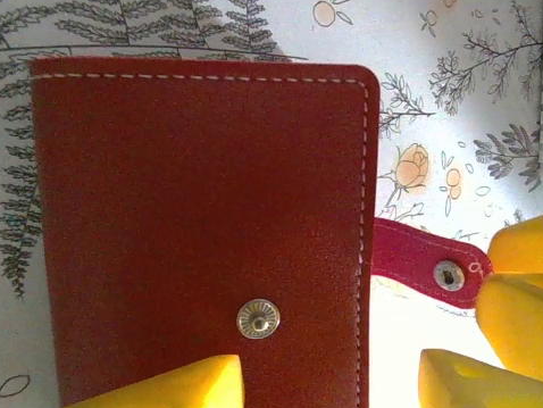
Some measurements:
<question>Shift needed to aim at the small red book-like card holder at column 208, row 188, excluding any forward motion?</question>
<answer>left: 24mm, then up: 38mm</answer>
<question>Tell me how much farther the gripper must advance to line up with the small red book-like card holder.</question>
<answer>12mm</answer>
